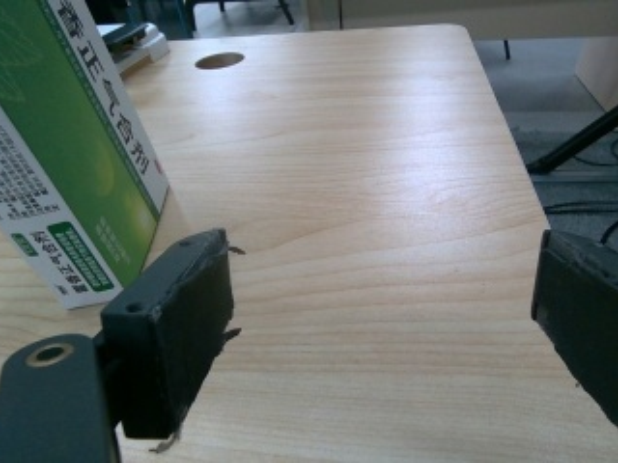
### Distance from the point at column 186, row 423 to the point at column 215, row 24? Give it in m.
2.821

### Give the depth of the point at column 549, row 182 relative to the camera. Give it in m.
1.272

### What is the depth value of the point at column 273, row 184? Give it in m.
0.241

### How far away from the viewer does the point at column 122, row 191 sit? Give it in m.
0.194

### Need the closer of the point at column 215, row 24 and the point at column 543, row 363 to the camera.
point at column 543, row 363

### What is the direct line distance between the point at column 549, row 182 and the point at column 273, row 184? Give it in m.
1.305

